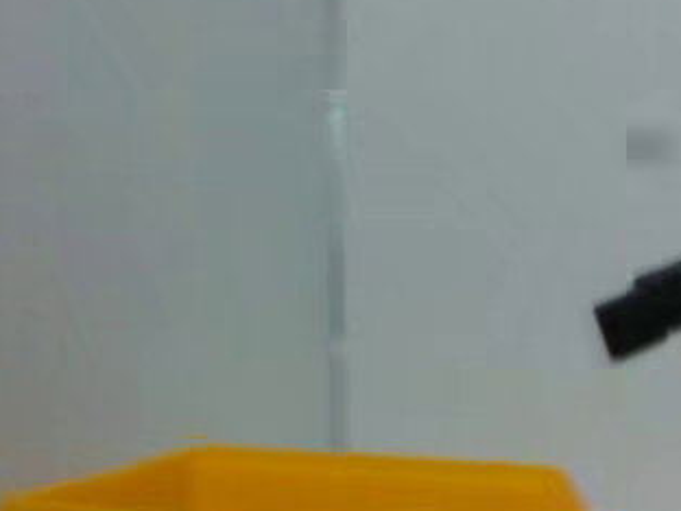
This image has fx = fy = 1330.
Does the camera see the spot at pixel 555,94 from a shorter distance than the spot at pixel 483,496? no
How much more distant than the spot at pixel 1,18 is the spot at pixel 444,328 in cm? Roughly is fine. ~32cm
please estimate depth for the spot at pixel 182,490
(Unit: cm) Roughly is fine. ~61cm
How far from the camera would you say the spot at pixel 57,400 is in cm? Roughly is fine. ~61cm
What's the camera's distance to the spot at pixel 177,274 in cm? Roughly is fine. ~70cm
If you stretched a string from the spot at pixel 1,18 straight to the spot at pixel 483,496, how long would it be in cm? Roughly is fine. ~30cm
